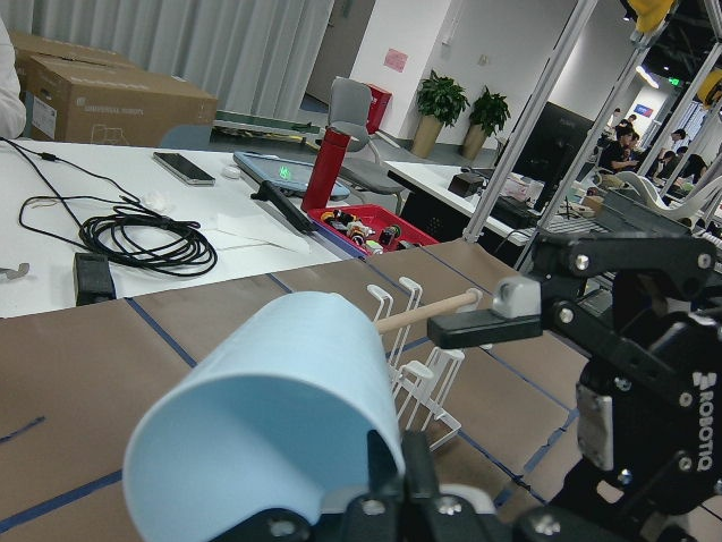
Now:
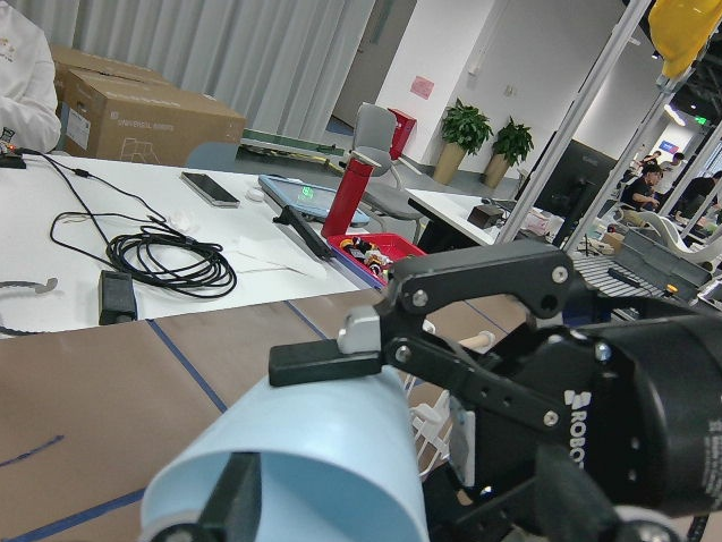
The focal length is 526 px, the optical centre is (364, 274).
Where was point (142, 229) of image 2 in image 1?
[115, 210]
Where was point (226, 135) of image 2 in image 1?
[198, 117]
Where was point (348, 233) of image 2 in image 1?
[329, 206]
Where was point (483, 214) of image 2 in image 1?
[463, 183]
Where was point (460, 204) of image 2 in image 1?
[440, 174]
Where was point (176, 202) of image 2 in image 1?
[149, 182]
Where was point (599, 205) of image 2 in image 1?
[577, 168]
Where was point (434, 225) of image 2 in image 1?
[415, 196]
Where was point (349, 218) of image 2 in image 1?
[329, 191]
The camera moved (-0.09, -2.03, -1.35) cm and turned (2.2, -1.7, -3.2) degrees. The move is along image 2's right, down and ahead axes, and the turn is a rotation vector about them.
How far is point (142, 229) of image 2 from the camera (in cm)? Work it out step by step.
Same point in image 1: (115, 210)
Lens distortion: small
Without the rotation = (115, 210) rotated by (-2.2, 1.7, 3.2) degrees = (138, 218)
Shift in y = 218 - 229 = -11 px
Pixels from centre = 218 - 274 = -56 px
Depth = (focal length * move down - pixels from centre * move ahead) / shift = (526 * (-2.03) - (-56) * (-1.35)) / (-11) = (-1067.78 - 75.6) / (-11) = -1143.38 / (-11) = 103.9 cm
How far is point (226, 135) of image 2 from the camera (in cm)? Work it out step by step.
Same point in image 1: (198, 117)
Lens distortion: small
Without the rotation = (198, 117) rotated by (-2.2, 1.7, 3.2) degrees = (225, 132)
Shift in y = 132 - 135 = -3 px, too small to triangulate
Depth by eye: about 324.4 cm
